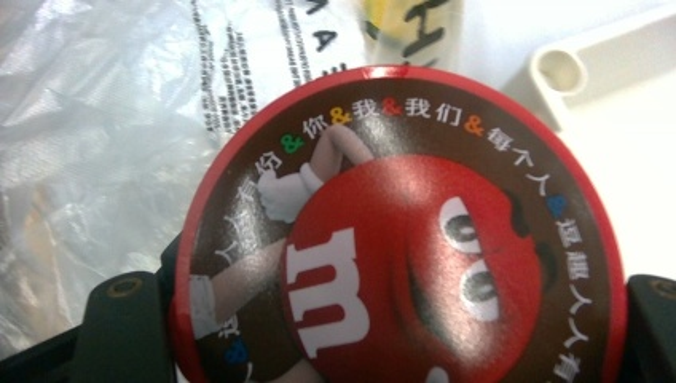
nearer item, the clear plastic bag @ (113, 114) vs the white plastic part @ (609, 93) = clear plastic bag
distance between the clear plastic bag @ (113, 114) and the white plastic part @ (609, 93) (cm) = 25.1
